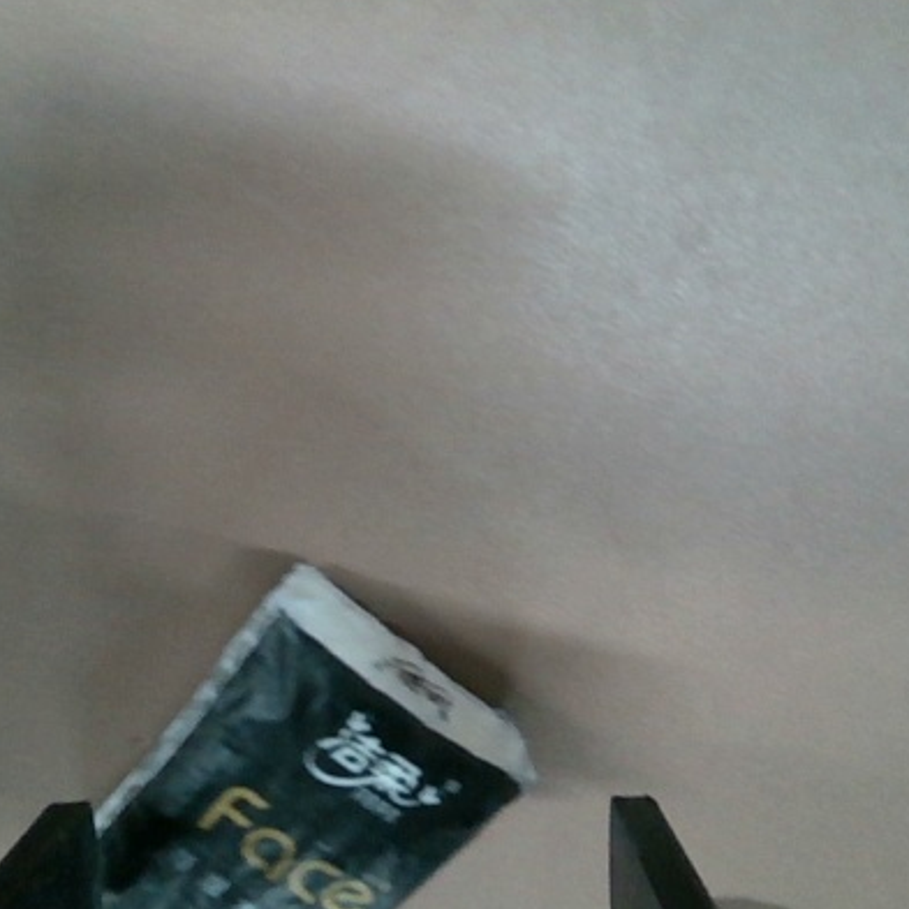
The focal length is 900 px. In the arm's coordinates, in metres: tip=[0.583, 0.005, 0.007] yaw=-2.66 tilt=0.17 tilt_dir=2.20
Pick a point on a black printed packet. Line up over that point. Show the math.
Black printed packet: pixel (315, 845)
Going straight down, the gripper lands at: (354, 817)
Error right in the picture ~ -0.005 m
Error up in the picture ~ 0.005 m (as if seen from straight overhead; perspective puts the point's pixel below the landing spot)
Picture right, in the arm's axes = (cos(yaw), sin(yaw)) = (cos(-2.66), sin(-2.66)) = (-0.886, -0.463)
Picture up, in the arm's axes = (-sin(yaw), cos(yaw)) = (0.463, -0.886)
Move = error right * picture right + error up * picture up = -0.005 * (-0.886, -0.463) + 0.005 * (0.463, -0.886) = (0.007, -0.002) m
New position = tip + move = (0.583, 0.005) + (0.007, -0.002) = (0.590, 0.003) m
Distance to move = sqrt(0.007**2 + (-0.002)**2) = 0.007 m
Lined up already (within 0.02 m)? 0.007 < 0.02, so yes
